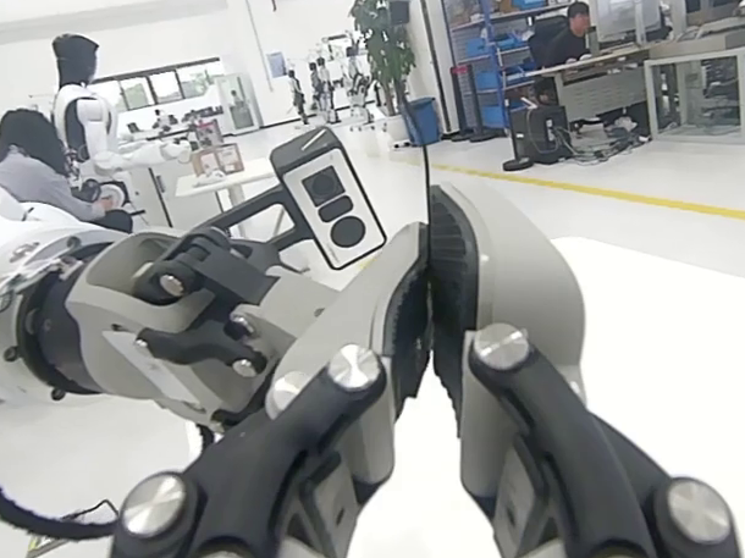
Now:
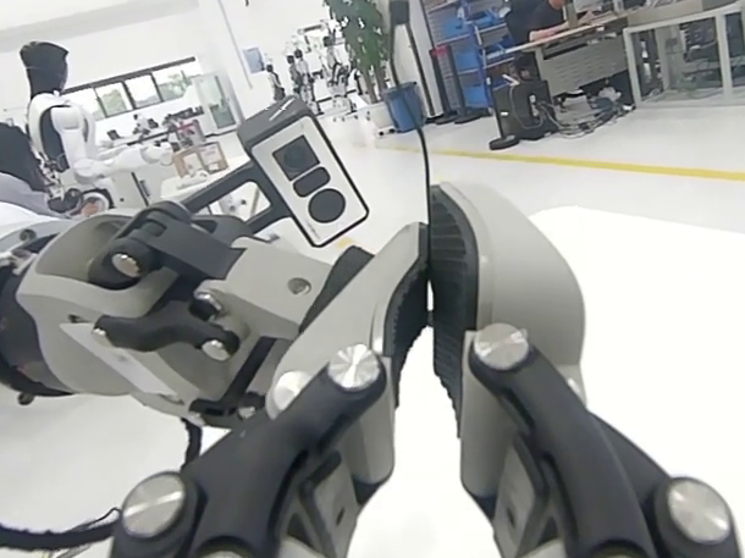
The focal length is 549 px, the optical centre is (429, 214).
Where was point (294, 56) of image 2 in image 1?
[317, 64]
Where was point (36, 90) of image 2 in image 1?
[64, 81]
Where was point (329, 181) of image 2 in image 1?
[351, 208]
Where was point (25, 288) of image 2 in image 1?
[74, 296]
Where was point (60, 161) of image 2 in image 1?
[81, 151]
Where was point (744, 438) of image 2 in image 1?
[735, 485]
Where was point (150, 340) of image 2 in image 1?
[187, 354]
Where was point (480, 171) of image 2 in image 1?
[492, 191]
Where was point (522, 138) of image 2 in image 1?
[536, 161]
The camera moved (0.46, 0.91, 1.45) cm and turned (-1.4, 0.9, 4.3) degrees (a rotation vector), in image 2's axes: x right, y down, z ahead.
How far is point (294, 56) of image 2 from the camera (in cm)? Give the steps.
Match in image 1: (317, 64)
Lens distortion: small
With the camera's turn undone = (317, 64) rotated by (1.4, -0.9, -4.3) degrees = (296, 58)
Disparity in x = 296 - 294 = 2 px, too small to triangulate
Depth by eye ~ 629.5 cm
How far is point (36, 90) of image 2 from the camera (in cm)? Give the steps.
Match in image 1: (64, 81)
Lens distortion: small
With the camera's turn undone = (64, 81) rotated by (1.4, -0.9, -4.3) degrees = (40, 94)
Disparity in x = 40 - 36 = 4 px, too small to triangulate
Depth by eye ~ 246.2 cm
